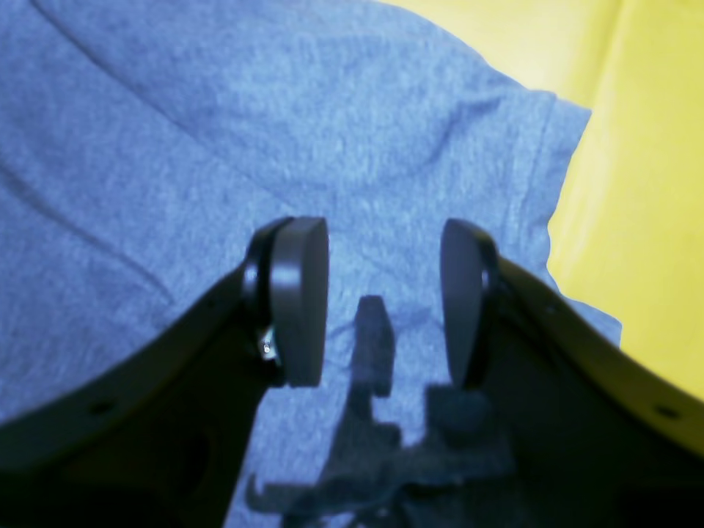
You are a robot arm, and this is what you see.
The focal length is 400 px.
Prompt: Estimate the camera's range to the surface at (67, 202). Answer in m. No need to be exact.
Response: 0.22 meters

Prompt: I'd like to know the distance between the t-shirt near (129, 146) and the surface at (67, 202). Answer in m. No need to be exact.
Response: 0.04 meters

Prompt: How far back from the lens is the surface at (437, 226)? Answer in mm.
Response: 208 millimeters

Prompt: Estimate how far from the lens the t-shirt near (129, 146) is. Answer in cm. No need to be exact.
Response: 22 centimeters

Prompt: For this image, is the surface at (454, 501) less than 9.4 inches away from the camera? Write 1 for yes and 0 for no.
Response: 1

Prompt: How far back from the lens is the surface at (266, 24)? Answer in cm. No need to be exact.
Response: 21 centimeters

